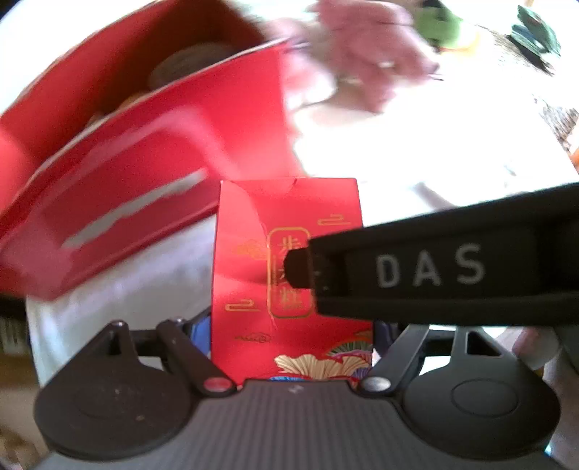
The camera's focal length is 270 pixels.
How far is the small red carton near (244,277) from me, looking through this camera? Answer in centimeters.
Depth: 12.5 centimeters.
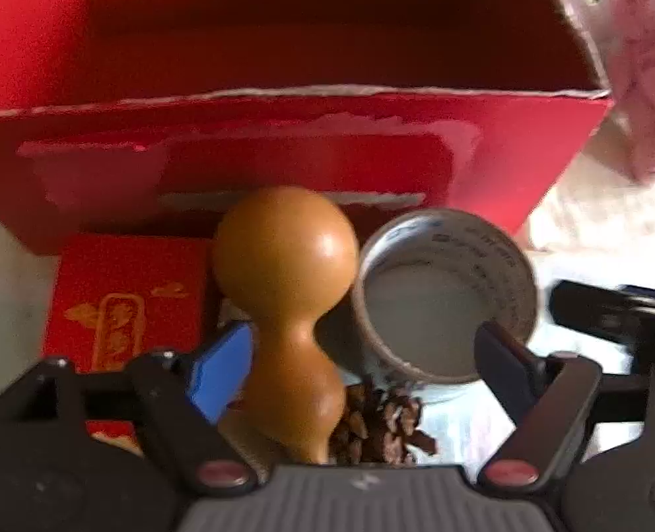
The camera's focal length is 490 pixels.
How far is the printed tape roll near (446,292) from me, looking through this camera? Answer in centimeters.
Depth: 24.1 centimeters.
